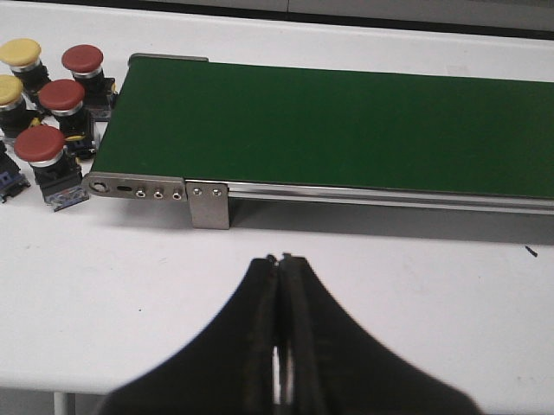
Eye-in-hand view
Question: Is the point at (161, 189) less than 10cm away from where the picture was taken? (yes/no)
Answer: no

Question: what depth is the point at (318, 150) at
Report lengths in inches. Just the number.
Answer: 14.4

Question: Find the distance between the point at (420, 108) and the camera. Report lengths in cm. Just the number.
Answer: 40.5

